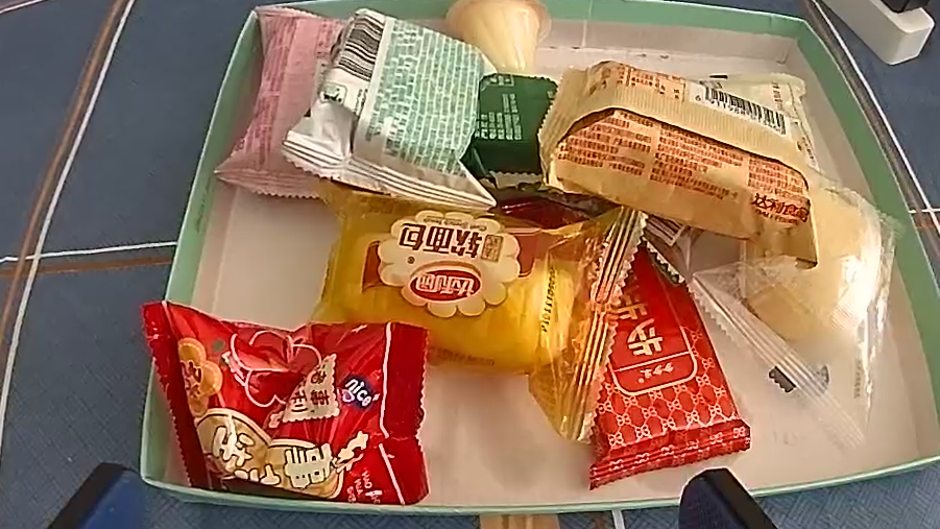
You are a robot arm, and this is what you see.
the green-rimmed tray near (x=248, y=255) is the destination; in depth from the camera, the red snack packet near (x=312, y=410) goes farther
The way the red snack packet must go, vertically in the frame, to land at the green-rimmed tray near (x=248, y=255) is up.
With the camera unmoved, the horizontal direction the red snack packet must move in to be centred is right.
